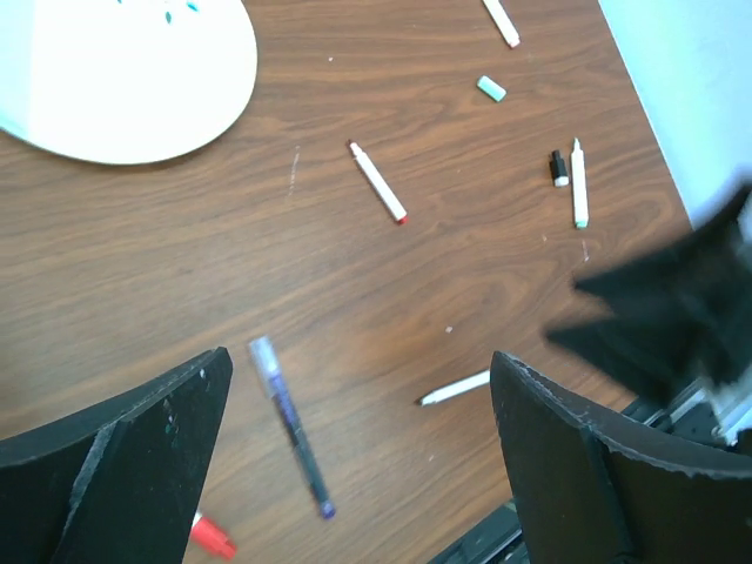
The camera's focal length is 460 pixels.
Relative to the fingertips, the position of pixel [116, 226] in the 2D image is higher.
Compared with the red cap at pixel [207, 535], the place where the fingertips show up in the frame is higher.
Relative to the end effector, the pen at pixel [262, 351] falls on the left.
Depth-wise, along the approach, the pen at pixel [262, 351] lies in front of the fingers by 10.7cm.
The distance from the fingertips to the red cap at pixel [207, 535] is 22.3cm.
